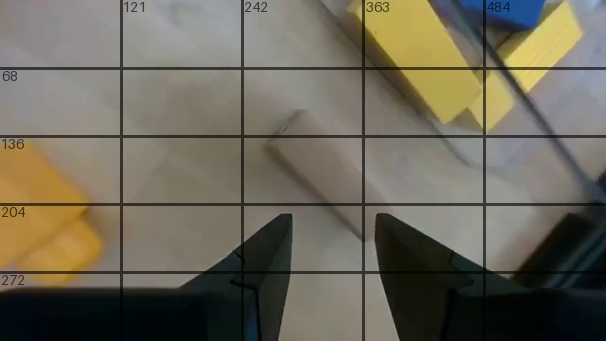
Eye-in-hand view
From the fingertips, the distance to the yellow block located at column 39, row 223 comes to 11 cm.
